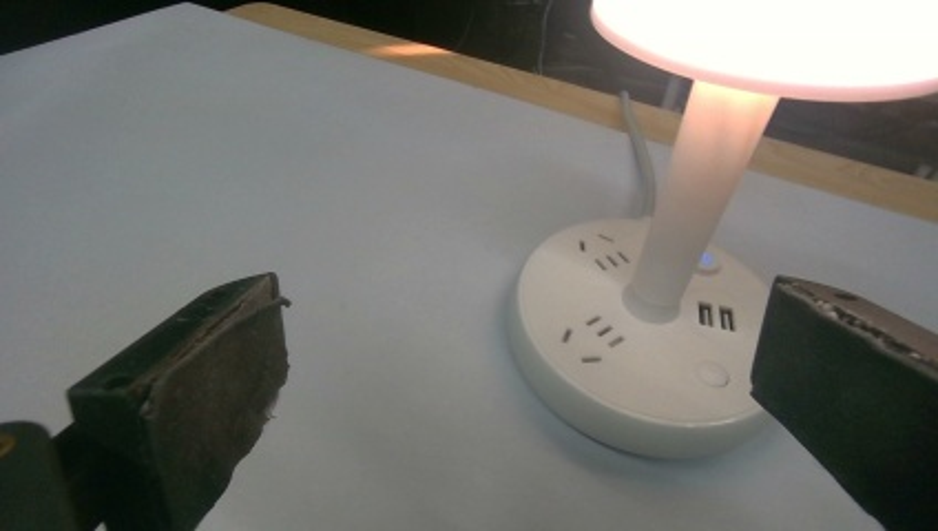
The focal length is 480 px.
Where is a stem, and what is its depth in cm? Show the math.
Pixel: (697, 178)
Endpoints: (659, 192), (722, 213)
Size in pixels = √((722 − 659)² + (213 − 192)²) = 66 px
True size ≈ 2.1 cm
Depth = focal length × true size / size in pixels = 480 × 2.1 / 66 = 15.3 cm
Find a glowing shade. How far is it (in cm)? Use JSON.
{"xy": [775, 38], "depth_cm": 11.3}
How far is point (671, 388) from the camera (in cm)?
17.6
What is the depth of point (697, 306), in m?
0.205
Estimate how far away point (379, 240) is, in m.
0.274
